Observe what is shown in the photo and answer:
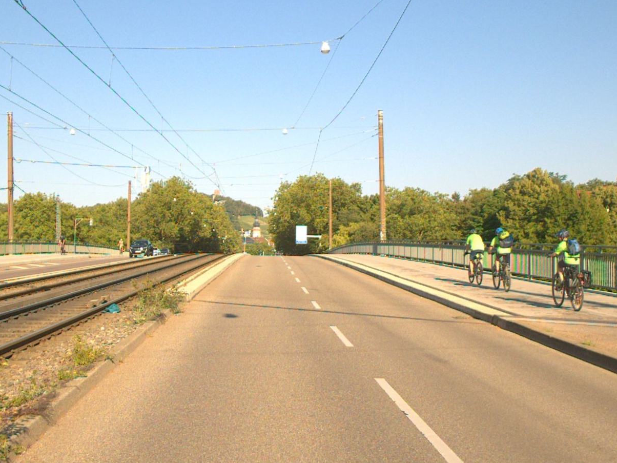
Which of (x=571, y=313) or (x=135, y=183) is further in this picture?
(x=135, y=183)

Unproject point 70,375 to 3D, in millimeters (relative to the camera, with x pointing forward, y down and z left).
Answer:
(8460, 1418, 2458)

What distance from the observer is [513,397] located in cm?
865

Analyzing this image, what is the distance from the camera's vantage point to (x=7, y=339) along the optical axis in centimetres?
1275

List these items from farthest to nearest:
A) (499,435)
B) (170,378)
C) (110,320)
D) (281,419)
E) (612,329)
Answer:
(110,320)
(612,329)
(170,378)
(281,419)
(499,435)

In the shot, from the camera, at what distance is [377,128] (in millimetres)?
68636

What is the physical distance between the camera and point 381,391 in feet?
29.0

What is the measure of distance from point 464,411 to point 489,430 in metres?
0.80

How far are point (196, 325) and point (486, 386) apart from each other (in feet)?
23.4

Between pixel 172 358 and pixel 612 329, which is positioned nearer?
pixel 172 358

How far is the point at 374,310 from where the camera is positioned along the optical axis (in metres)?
18.7

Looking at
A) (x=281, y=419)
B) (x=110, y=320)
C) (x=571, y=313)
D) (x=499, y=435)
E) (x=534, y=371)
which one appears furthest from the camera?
(x=571, y=313)

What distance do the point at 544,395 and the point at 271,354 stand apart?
4.02 meters

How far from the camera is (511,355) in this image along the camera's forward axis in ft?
39.1

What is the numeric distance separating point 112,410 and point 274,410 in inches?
58.7

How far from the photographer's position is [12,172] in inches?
2672

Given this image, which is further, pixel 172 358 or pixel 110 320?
pixel 110 320

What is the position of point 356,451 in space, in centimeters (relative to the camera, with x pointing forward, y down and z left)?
(631, 160, -37)

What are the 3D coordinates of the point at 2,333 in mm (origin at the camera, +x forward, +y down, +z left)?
(13607, 1614, 5108)

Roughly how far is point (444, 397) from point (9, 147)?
214 feet

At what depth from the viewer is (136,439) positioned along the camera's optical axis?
6.63m

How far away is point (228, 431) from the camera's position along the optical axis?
6852 mm

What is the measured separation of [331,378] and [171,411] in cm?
258
